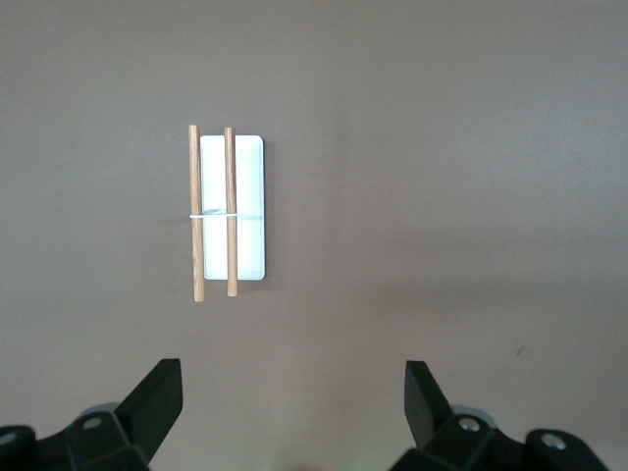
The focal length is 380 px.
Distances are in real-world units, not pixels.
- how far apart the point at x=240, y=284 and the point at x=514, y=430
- About 55.2 centimetres.
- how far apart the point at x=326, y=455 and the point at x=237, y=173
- About 52.8 centimetres.
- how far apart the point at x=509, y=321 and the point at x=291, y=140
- About 48.2 centimetres.
